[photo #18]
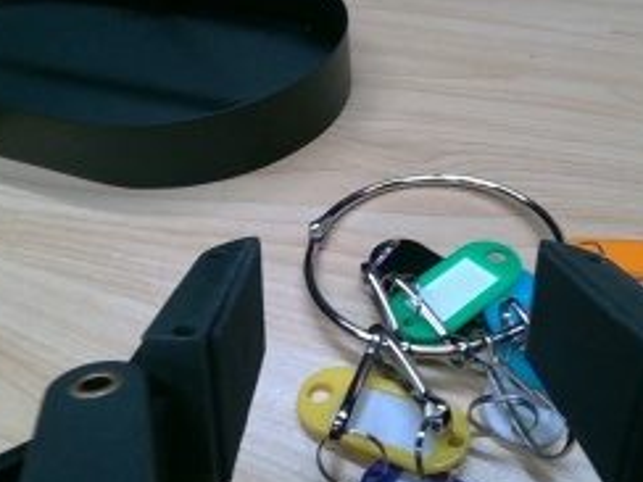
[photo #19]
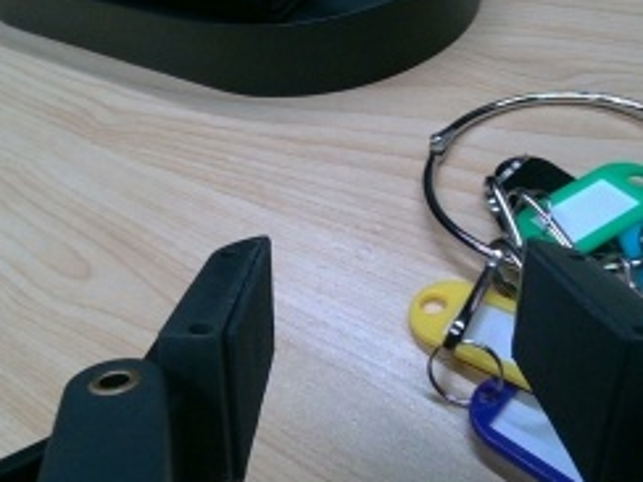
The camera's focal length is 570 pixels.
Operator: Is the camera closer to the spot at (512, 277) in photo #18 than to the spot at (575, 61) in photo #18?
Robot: Yes.
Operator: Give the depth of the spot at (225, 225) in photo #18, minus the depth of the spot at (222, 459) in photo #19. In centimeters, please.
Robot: 14.1 centimeters.
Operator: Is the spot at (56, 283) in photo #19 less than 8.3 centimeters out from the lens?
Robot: No.
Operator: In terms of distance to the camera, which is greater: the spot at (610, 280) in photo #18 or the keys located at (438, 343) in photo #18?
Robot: The keys located at (438, 343) in photo #18.
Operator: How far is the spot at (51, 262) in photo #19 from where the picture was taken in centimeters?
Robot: 18.8 centimeters.
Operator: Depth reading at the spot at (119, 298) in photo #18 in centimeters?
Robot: 19.3 centimeters.
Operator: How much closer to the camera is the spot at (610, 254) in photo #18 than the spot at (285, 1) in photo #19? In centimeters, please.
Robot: 8.1 centimeters.
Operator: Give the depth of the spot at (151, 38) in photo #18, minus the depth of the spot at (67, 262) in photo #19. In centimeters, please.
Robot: 14.7 centimeters.
